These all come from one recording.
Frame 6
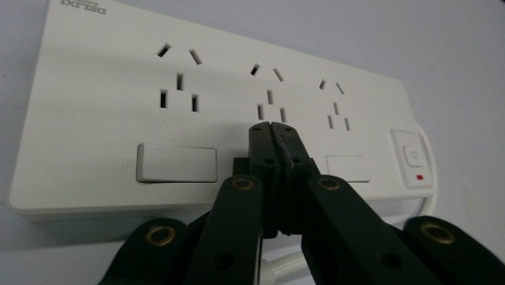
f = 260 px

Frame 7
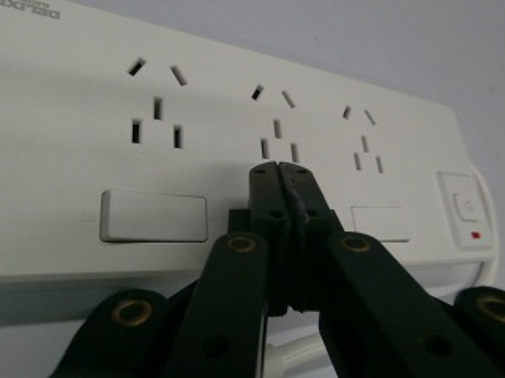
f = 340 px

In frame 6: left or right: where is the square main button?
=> Right
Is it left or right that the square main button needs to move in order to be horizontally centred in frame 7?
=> Left
